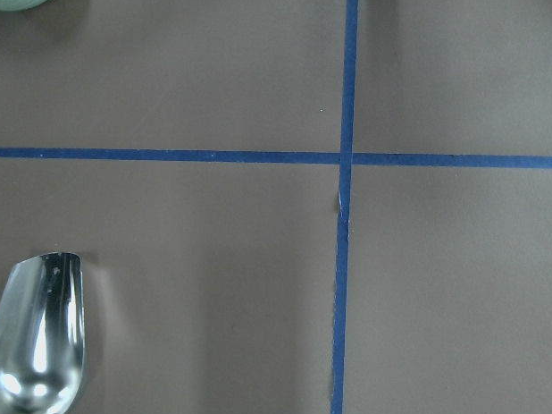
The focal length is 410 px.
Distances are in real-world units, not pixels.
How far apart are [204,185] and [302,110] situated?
4.30 inches

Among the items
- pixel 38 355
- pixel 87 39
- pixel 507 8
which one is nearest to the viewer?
pixel 507 8

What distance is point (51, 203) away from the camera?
0.393m

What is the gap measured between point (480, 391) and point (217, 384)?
0.721ft

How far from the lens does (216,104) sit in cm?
37.2

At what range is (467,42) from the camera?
13.48 inches

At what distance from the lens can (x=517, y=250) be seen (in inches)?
13.14

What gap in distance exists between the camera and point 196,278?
37.1 centimetres

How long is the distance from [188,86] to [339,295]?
23.0 centimetres

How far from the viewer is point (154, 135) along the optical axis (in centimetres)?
37.9

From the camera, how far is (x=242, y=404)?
1.189 ft

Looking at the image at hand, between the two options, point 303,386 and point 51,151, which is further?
point 51,151

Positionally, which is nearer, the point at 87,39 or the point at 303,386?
the point at 303,386

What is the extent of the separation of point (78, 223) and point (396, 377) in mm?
316

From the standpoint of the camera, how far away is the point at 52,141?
39.4cm

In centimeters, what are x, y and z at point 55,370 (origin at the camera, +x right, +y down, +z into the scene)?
(-19.4, 14.4, 36.5)

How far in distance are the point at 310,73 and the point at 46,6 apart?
0.874 ft

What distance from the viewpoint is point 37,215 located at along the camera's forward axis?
39.5 centimetres

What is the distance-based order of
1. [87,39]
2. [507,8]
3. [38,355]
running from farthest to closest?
1. [87,39]
2. [38,355]
3. [507,8]

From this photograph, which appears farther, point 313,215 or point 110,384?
point 110,384

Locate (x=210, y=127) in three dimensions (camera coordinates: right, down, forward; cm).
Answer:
(-5.9, -7.2, 37.2)

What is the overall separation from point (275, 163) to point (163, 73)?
0.134m

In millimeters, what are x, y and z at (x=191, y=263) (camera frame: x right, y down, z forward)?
(-76, 51, 372)
